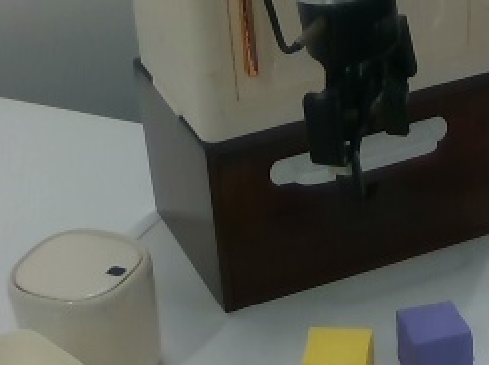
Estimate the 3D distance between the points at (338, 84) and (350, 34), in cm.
4.2
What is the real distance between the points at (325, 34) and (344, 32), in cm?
1.6
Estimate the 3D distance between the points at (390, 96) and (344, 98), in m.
0.098
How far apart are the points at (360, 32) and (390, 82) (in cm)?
9.8
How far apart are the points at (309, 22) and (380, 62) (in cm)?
7.6
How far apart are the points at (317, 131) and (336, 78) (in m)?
0.045
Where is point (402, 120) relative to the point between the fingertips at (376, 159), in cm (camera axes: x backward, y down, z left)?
-1.7, -3.5, -2.4
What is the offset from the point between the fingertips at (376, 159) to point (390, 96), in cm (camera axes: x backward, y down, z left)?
-0.9, -5.4, -1.3
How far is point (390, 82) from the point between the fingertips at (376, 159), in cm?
6.6
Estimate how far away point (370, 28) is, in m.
0.908
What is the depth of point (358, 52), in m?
0.918
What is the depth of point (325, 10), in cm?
91.9
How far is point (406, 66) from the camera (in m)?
1.021
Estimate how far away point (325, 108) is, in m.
0.917
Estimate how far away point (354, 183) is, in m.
0.976
